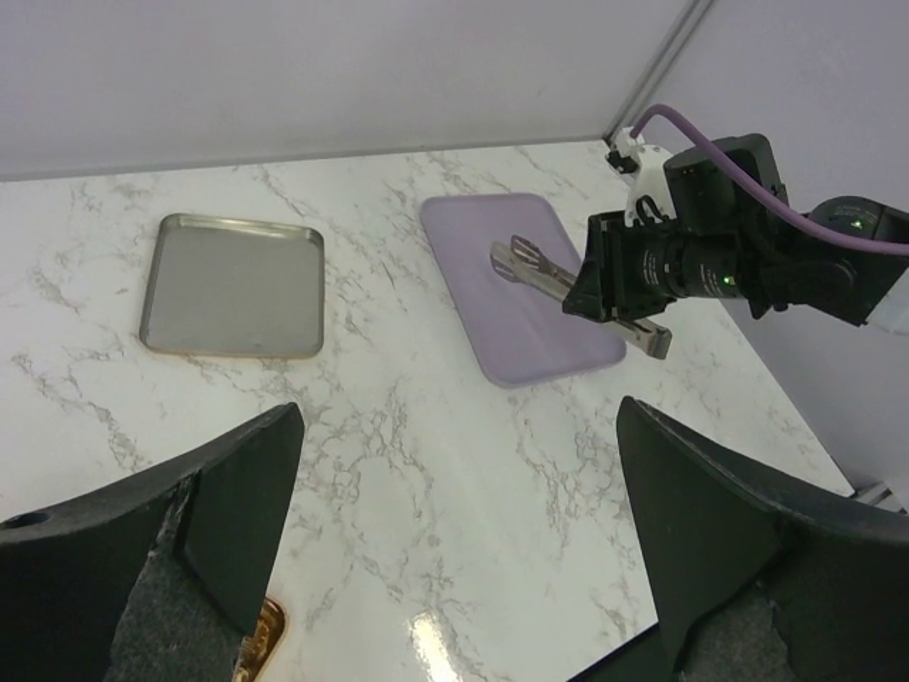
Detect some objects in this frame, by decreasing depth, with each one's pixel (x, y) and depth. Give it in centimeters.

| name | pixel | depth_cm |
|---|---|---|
| purple tray | [519, 336] | 72.1 |
| gray metal tray | [216, 286] | 62.7 |

